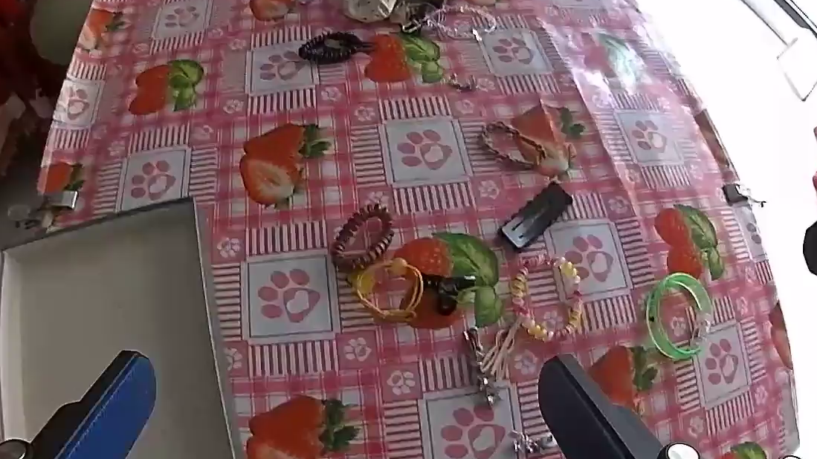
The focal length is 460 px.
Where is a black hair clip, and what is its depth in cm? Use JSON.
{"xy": [337, 46], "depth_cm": 45.9}
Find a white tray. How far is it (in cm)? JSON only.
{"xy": [85, 294], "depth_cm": 35.7}
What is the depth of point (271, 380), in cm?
32.9
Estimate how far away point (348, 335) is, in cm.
34.1
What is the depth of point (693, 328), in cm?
31.9
